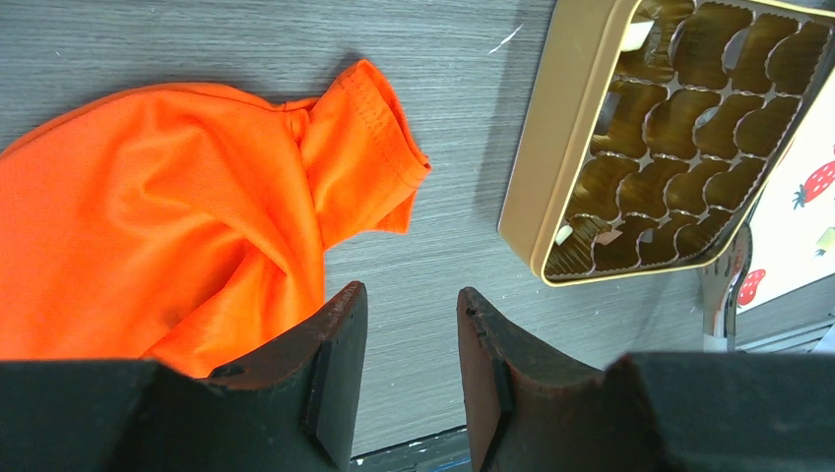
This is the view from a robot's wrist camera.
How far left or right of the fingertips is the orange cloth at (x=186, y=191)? left 10.7 cm
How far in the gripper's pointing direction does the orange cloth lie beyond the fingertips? roughly 6.4 cm
